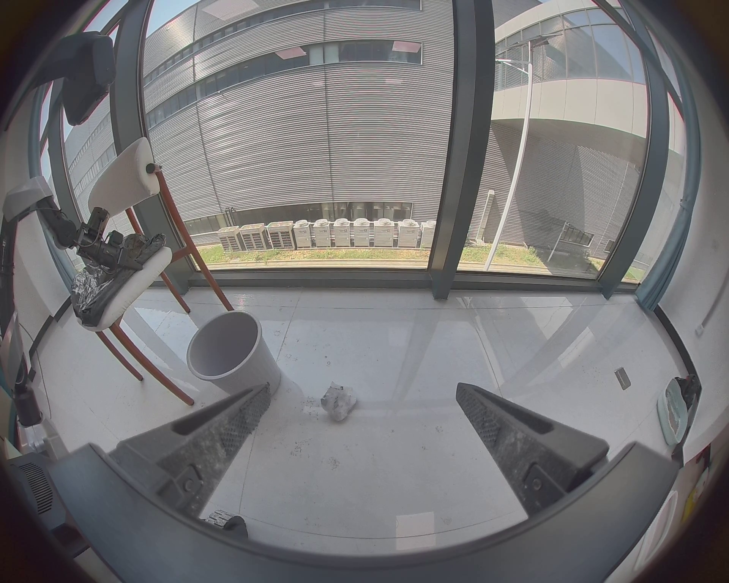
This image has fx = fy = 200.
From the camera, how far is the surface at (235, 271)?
Estimated at 102.1 centimetres.
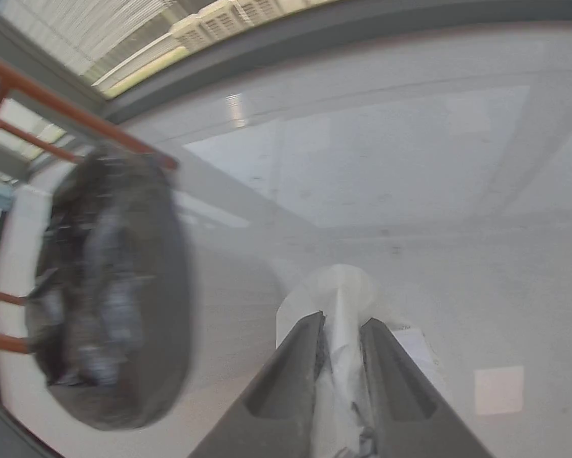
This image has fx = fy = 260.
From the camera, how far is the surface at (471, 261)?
Estimated at 27.3 centimetres.
